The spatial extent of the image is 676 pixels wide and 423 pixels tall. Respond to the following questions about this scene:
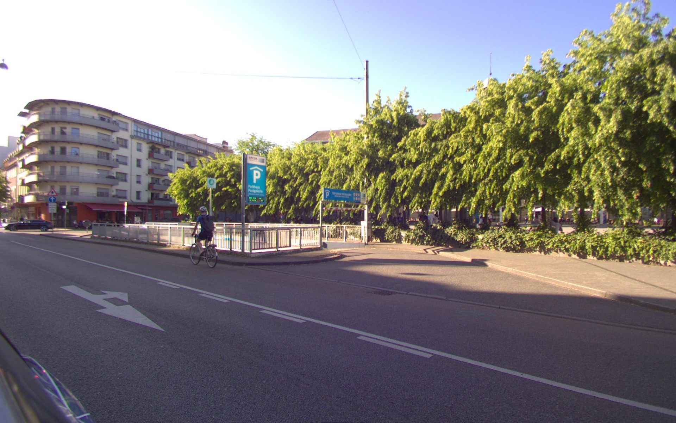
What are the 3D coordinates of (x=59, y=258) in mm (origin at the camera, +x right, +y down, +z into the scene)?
(-10722, 1823, 13770)

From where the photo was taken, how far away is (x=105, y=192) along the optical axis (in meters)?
56.2

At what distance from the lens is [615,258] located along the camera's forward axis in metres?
11.6

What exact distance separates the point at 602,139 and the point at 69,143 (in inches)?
2433

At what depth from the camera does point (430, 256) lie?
1444cm

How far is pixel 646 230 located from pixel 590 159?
9.23 ft

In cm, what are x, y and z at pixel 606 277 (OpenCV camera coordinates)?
(673, 162, 865)

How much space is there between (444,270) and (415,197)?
25.7 feet

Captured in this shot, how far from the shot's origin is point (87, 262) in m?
12.6

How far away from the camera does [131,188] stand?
6064 centimetres

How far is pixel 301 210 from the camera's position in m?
28.4

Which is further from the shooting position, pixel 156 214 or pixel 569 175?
pixel 156 214

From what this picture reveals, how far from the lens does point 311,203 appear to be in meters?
26.3

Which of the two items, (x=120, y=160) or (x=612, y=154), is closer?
(x=612, y=154)

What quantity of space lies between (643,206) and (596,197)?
1472 mm

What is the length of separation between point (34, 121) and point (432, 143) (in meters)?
59.5

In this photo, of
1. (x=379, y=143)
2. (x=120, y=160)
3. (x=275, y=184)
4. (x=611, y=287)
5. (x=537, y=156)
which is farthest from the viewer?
(x=120, y=160)

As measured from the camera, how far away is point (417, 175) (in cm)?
1712

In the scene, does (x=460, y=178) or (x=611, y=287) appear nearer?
(x=611, y=287)

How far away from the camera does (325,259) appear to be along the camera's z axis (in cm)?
1278

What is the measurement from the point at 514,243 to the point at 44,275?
51.7 feet

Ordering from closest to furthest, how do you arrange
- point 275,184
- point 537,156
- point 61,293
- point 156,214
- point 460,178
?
point 61,293, point 537,156, point 460,178, point 275,184, point 156,214

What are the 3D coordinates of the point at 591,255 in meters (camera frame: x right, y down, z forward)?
(8.84, 1.51, 12.01)
